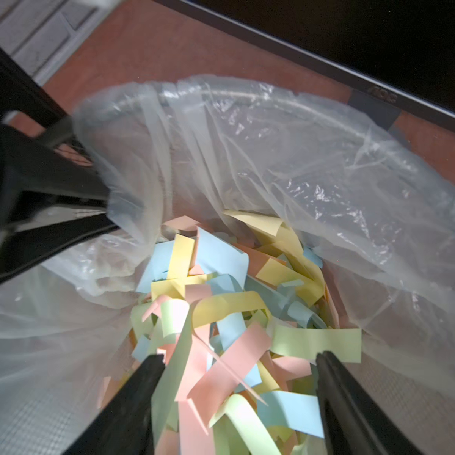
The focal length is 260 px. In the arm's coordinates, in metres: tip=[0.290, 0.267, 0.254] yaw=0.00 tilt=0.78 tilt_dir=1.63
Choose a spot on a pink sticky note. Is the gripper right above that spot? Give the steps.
Pink sticky note: pixel (217, 384)
Going straight down, the gripper lands at: (251, 344)
Error right in the picture: about -0.021 m
Error up in the picture: about -0.021 m
Picture right, in the arm's axes = (cos(yaw), sin(yaw)) = (cos(0.00), sin(0.00)) = (1.000, 0.000)
Picture up, in the arm's axes = (-sin(yaw), cos(yaw)) = (0.000, 1.000)
Move = error right * picture right + error up * picture up = -0.021 * (1.000, 0.000) + (-0.021) * (0.000, 1.000) = (-0.021, -0.021) m
Goal = tip + move = (0.290, 0.267) + (-0.021, -0.021) = (0.269, 0.246) m
Length of the move = sqrt((-0.021)^2 + (-0.021)^2) = 0.030 m
Lined up (within 0.02 m)? 0.030 >= 0.02, so no
